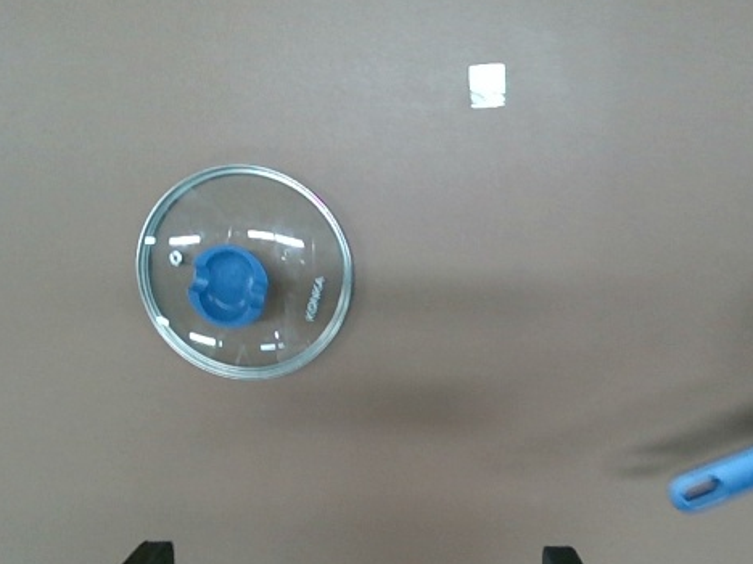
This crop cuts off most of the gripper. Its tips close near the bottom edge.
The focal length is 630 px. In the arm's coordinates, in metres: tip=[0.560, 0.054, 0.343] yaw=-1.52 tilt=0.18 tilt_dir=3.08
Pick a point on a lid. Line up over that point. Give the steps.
Lid: at (243, 262)
Spot straight below the gripper: (396, 284)
Offset right in the image: about -0.114 m
Offset up in the image: about 0.025 m
Image right, in the arm's axes = (cos(yaw), sin(yaw)) = (cos(-1.52), sin(-1.52)) = (0.051, -0.999)
Image up, in the arm's axes = (-sin(yaw), cos(yaw)) = (0.999, 0.051)
Move = offset right * image right + offset up * image up = -0.114 * (0.051, -0.999) + 0.025 * (0.999, 0.051) = (0.019, 0.115) m
Target = tip + move = (0.560, 0.054) + (0.019, 0.115) = (0.579, 0.169) m
Length of the move = sqrt(0.019^2 + 0.115^2) = 0.117 m
Lined up before the move (within 0.02 m)? 0.117 >= 0.02, so no
